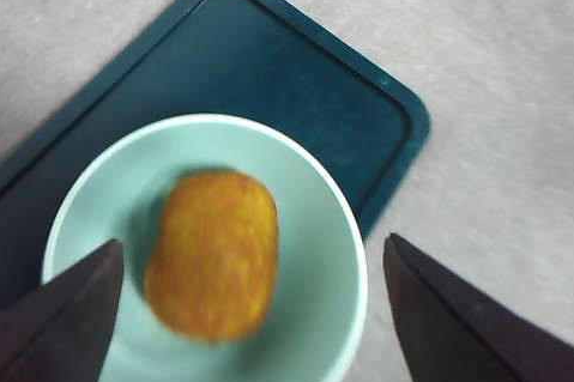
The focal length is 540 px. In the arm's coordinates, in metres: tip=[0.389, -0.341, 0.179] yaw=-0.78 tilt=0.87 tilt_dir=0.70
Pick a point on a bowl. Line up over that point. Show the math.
Bowl: at (292, 363)
Going straight down, the gripper lands at: (229, 327)
Offset right in the image ≈ 0.028 m
Offset up in the image ≈ -0.012 m
Image right, in the arm's axes = (cos(yaw), sin(yaw)) = (cos(-0.78), sin(-0.78)) = (0.711, -0.703)
Image up, in the arm's axes = (-sin(yaw), cos(yaw)) = (0.703, 0.711)
Move = offset right × image right + offset up × image up = 0.028 × (0.711, -0.703) + (-0.012) × (0.703, 0.711) = (0.011, -0.028) m
Goal = tip + move = (0.389, -0.341) + (0.011, -0.028) = (0.400, -0.369) m
Distance to move = √(0.011² + (-0.028)²) = 0.030 m
Lined up to begin with (within 0.02 m)? 0.030 ≥ 0.02, so no
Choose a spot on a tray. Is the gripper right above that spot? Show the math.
Tray: at (231, 49)
Going straight down, the gripper lands at: (229, 327)
Offset right in the image ≈ 0.001 m
Offset up in the image ≈ 0.157 m
Image right, in the arm's axes = (cos(yaw), sin(yaw)) = (cos(-0.78), sin(-0.78)) = (0.711, -0.703)
Image up, in the arm's axes = (-sin(yaw), cos(yaw)) = (0.703, 0.711)
Move = offset right × image right + offset up × image up = 0.001 × (0.711, -0.703) + 0.157 × (0.703, 0.711) = (0.111, 0.111) m
Goal = tip + move = (0.389, -0.341) + (0.111, 0.111) = (0.500, -0.230) m
Distance to move = √(0.111² + 0.111²) = 0.157 m
Lined up (within 0.02 m)? 0.157 ≥ 0.02, so no
